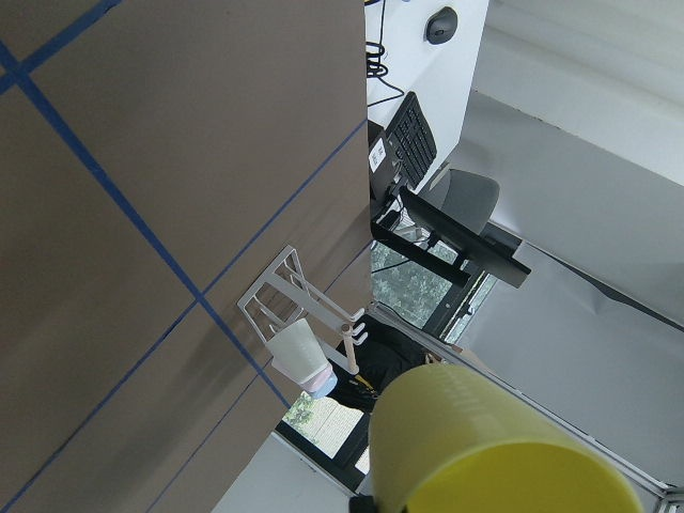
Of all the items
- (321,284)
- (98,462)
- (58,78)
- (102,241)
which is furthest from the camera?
(321,284)

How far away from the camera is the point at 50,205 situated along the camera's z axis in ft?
1.35

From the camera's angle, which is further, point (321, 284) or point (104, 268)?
point (321, 284)

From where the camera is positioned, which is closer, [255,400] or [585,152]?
[255,400]

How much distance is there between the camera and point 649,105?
2193mm

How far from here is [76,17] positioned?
0.35 metres

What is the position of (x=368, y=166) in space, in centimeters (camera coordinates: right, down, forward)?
(4.8, -17.5, 93.2)

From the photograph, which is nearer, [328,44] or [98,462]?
[328,44]

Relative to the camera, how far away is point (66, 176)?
1.345 feet

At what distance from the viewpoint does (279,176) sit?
69.0 centimetres

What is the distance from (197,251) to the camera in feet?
2.04

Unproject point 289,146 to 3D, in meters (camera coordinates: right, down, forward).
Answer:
(-0.072, -0.152, 0.671)

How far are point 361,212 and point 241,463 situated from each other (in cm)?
72.7

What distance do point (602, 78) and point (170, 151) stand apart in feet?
7.74

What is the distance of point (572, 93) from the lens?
2.27 metres

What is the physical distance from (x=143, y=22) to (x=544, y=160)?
2333 millimetres

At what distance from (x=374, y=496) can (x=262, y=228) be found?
1.908ft

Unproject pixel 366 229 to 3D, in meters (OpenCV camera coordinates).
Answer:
(0.053, -0.068, 1.117)

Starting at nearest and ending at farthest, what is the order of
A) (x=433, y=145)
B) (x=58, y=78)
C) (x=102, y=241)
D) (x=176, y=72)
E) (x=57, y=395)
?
(x=58, y=78) < (x=176, y=72) < (x=102, y=241) < (x=57, y=395) < (x=433, y=145)

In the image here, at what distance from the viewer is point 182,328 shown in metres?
0.69

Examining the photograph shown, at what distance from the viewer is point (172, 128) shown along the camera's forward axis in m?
0.48

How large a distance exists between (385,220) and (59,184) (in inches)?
46.10

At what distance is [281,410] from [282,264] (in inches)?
24.78
